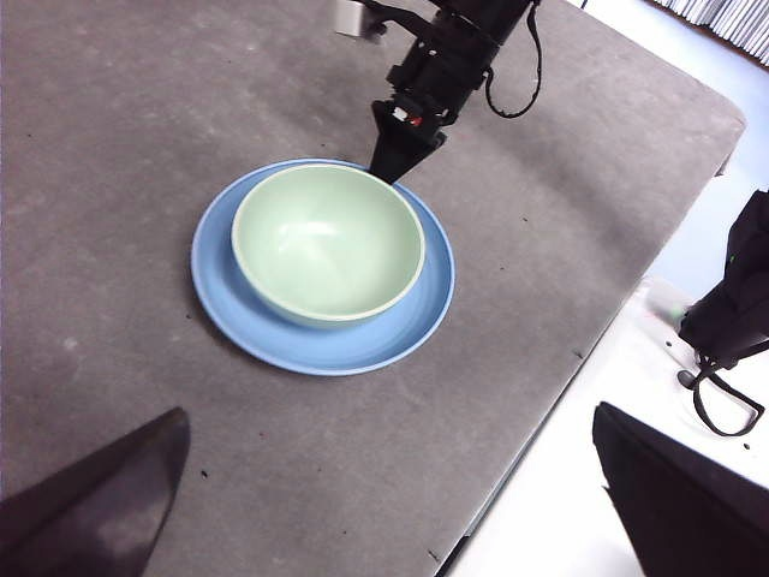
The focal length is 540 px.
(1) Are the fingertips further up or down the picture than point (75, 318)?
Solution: Down
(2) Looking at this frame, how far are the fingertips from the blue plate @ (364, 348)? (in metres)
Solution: Roughly 0.305 m
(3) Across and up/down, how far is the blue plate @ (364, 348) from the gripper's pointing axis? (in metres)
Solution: Left by 0.024 m and down by 0.121 m
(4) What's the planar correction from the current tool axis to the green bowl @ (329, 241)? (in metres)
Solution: Left by 0.057 m and down by 0.056 m
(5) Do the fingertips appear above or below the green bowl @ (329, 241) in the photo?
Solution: Below
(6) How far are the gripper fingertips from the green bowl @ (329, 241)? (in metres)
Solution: Roughly 0.364 m
